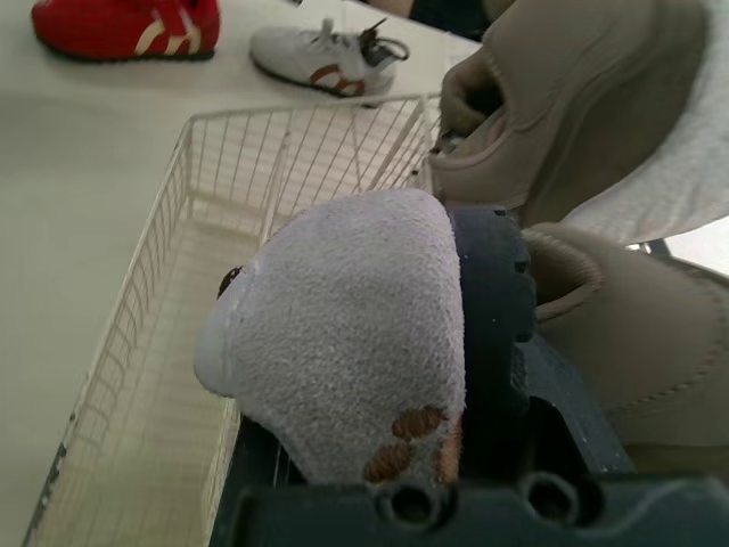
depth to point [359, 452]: 2.3 in.
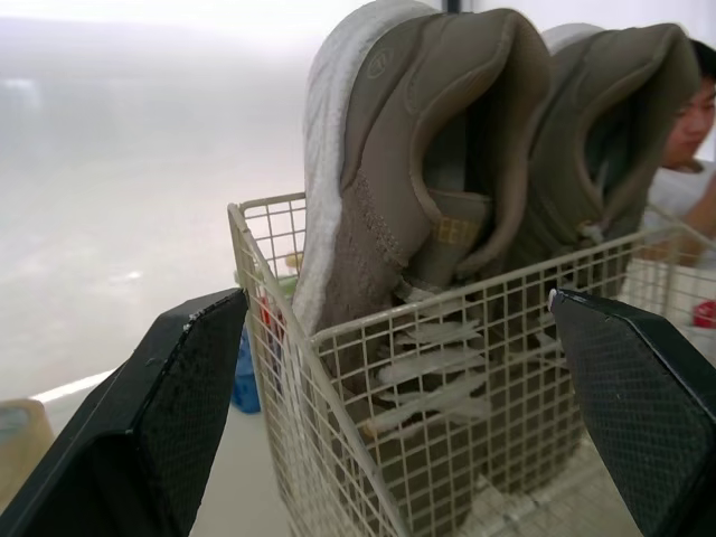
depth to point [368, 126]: 7.1 in.
